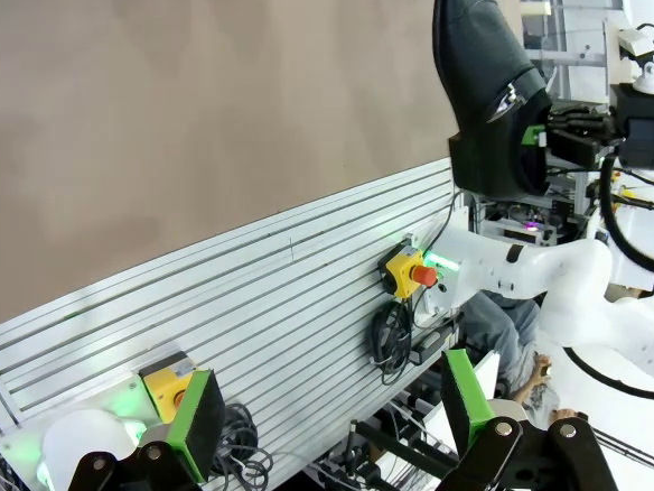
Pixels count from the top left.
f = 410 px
| the surface at (54, 350) depth value | 418 mm |
| true distance the surface at (285, 417) to the surface at (319, 54) | 625 mm |
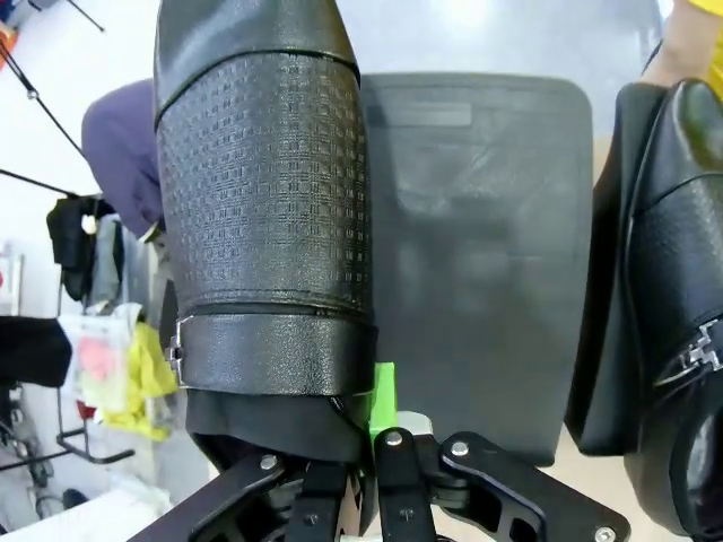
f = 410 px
| the surface at (334, 27) depth value | 112 mm |
| true distance the surface at (334, 27) to the surface at (334, 243) | 69 mm |
